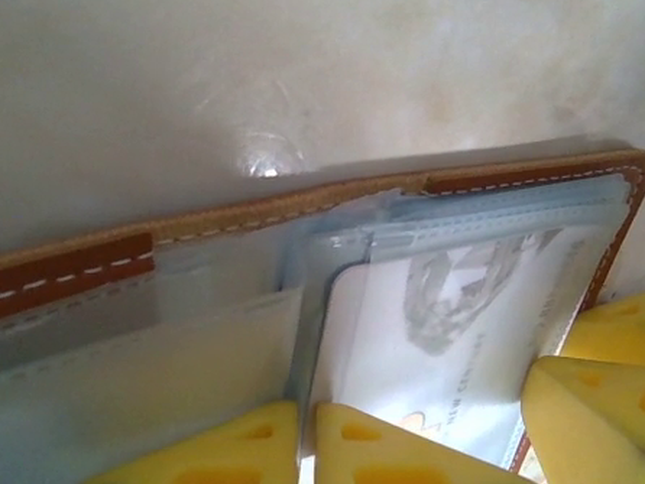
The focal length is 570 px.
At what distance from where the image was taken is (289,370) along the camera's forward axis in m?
0.087

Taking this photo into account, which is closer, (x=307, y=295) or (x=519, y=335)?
(x=307, y=295)

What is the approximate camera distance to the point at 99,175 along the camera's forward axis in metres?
0.063

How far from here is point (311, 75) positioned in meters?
0.070

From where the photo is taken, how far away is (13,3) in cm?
5.0

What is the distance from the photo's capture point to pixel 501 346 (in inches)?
4.24

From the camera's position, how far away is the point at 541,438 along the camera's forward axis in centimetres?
11.4

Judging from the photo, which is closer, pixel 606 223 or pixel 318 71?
pixel 318 71

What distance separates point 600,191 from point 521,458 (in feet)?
0.276

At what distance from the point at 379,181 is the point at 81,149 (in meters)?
0.041

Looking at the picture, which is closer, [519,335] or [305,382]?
[305,382]

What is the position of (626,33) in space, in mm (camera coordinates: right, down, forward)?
(51, -35, 95)

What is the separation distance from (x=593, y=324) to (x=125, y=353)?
101 millimetres

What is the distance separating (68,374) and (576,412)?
83 mm

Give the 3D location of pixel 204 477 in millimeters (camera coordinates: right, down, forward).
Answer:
(-15, 30, 72)

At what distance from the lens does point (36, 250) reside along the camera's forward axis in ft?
0.206

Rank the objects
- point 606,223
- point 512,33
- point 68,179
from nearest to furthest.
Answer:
point 68,179
point 512,33
point 606,223

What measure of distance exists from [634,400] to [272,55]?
0.267 ft

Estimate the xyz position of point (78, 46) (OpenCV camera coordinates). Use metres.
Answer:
(-0.024, -0.019, 0.055)

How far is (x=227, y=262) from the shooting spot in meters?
0.073

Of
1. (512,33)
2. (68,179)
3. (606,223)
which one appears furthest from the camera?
(606,223)

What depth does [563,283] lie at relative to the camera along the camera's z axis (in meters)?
0.108
